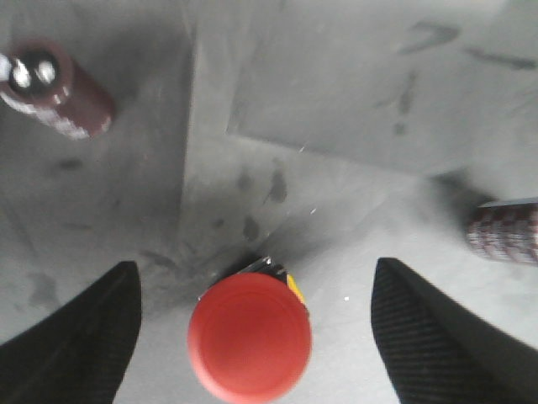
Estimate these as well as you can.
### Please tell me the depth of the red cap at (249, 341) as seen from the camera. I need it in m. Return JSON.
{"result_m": 0.132}

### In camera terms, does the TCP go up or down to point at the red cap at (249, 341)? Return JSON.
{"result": "down"}

